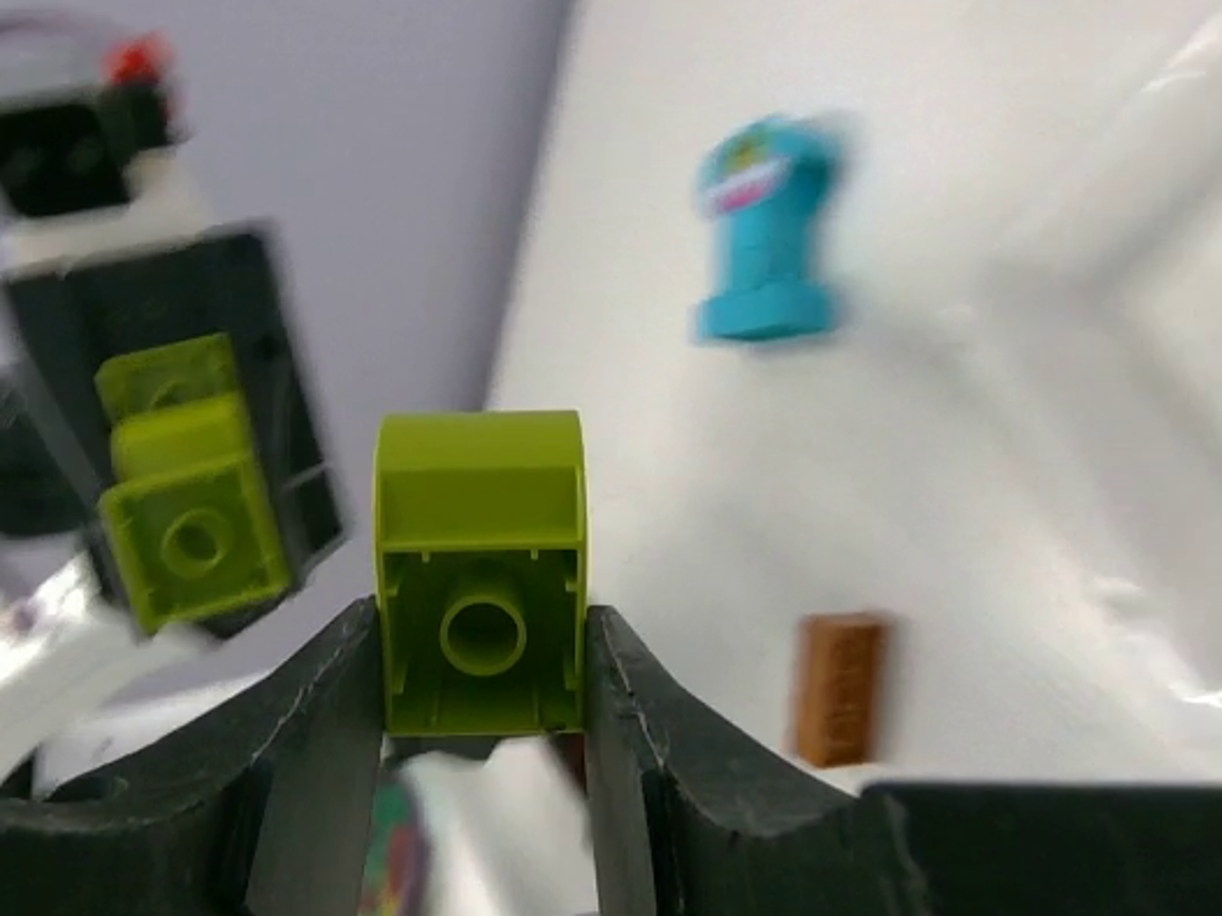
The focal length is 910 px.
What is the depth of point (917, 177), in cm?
37.4
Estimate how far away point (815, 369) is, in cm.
42.9
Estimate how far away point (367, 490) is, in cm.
83.6
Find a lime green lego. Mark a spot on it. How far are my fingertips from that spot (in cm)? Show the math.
Where the fingertips would meet: at (486, 620), depth ≈ 14.9 cm
Lime green lego: at (478, 490), depth ≈ 14.1 cm
Ahead = object depth - fingertip depth = 14.1 - 14.9 = -0.8 cm
Right of the fingertips ≈ -0.1 cm
Down from the fingertips ≈ -2.1 cm
Total distance = sqrt(ahead^2 + right^2 + down^2) = sqrt((-0.8)^2 + (-0.1)^2 + (-2.1)^2) = 2.2 cm
